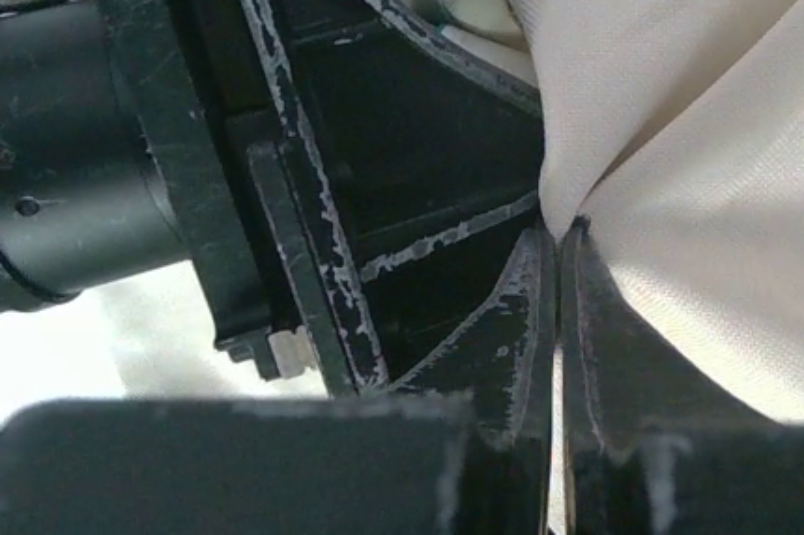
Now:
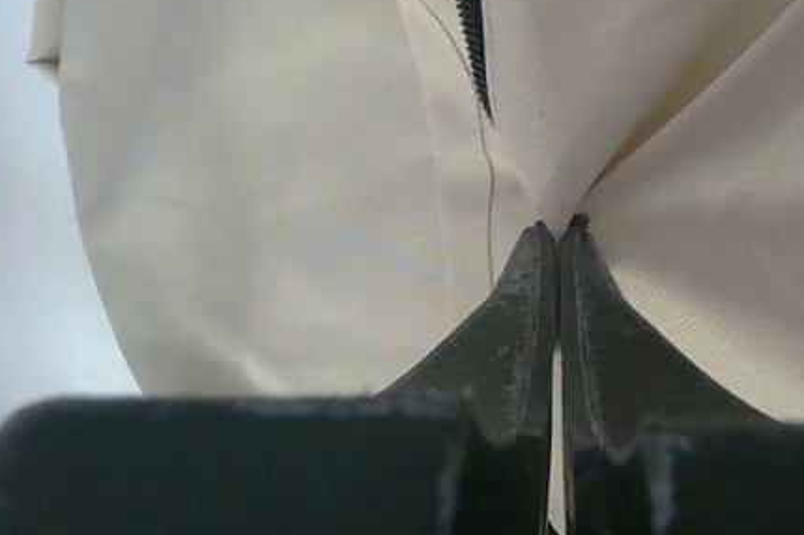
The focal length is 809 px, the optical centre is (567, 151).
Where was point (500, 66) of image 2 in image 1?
hidden
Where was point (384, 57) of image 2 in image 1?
hidden
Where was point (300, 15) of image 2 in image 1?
hidden
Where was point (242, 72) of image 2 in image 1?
hidden
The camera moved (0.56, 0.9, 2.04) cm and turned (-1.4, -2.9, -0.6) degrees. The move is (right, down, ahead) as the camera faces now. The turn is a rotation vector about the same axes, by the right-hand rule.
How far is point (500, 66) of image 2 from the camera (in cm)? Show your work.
In image 1: hidden, so can't triangulate
Depth by eye ≈ 18.6 cm
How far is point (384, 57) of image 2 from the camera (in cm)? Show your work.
In image 1: hidden, so can't triangulate
Depth by eye ≈ 22.3 cm
